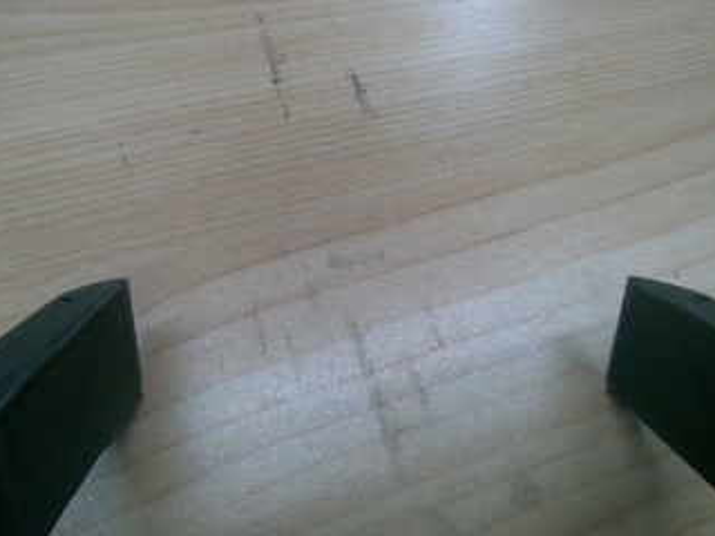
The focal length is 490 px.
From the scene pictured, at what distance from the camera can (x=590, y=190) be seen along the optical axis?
4.74 inches

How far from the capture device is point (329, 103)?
0.129 m

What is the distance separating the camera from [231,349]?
3.85 inches

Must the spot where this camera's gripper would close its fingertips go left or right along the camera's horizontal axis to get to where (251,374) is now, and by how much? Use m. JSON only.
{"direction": "left", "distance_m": 0.023}

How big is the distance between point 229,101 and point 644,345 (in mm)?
109

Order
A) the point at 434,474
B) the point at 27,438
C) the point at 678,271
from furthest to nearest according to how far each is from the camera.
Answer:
1. the point at 678,271
2. the point at 434,474
3. the point at 27,438

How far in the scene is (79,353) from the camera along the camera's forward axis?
0.065m

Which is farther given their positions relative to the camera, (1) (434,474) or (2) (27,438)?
(1) (434,474)

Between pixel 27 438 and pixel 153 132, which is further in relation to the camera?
pixel 153 132

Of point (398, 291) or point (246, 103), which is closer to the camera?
point (398, 291)

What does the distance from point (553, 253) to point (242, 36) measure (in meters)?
0.104

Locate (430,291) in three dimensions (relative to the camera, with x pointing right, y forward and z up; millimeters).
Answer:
(15, 106, -5)

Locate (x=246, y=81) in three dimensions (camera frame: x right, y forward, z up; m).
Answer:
(-0.031, 0.131, 0.051)

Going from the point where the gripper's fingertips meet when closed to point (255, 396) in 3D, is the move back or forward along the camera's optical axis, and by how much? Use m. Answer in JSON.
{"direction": "back", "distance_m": 0.020}

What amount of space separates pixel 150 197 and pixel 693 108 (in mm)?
142

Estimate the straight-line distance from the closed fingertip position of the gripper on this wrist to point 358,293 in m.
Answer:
0.009

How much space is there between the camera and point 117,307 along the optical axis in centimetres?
7.6

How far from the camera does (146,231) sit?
4.29 inches

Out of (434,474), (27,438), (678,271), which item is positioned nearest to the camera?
(27,438)

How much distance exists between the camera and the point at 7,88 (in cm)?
12.6

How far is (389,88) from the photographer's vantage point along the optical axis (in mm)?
132

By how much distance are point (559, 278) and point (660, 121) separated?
0.058 metres

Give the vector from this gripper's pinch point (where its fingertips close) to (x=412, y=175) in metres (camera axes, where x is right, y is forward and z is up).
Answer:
(0.012, 0.006, 0.030)

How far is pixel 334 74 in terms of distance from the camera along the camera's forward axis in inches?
5.26

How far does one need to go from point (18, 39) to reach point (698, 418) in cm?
18.4

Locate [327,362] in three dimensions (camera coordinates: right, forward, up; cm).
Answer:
(-0.6, 9.8, -1.9)

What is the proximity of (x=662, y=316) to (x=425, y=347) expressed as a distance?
0.041m
